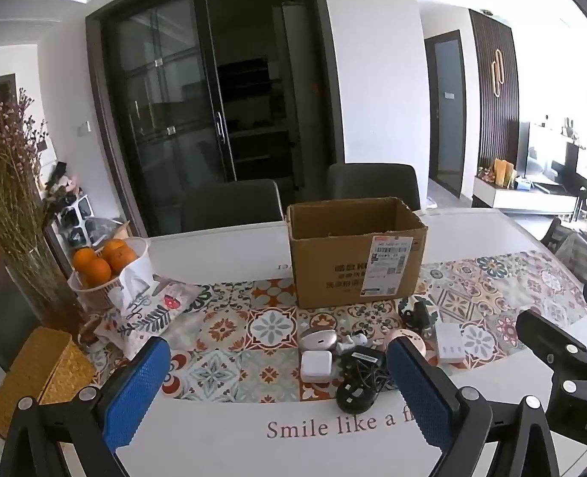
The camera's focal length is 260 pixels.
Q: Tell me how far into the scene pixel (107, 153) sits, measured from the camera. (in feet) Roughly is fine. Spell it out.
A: five feet
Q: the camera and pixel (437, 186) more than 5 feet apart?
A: yep
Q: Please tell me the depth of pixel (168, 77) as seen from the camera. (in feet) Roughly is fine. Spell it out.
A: four feet
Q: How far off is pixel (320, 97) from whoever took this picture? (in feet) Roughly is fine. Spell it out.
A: five feet
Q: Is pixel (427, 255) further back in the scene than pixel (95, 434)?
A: yep
